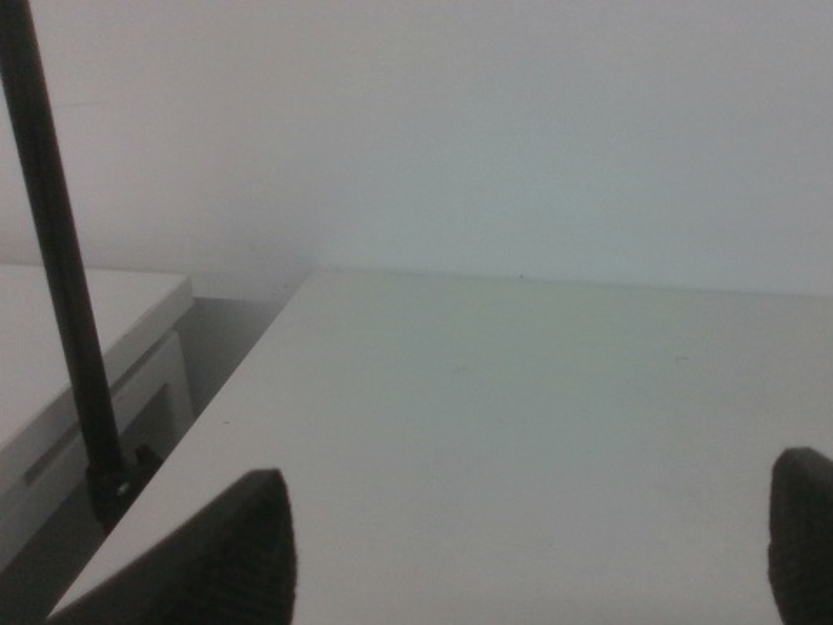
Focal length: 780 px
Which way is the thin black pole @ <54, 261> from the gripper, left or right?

Looks like left.

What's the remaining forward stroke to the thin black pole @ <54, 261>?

31 cm ahead.

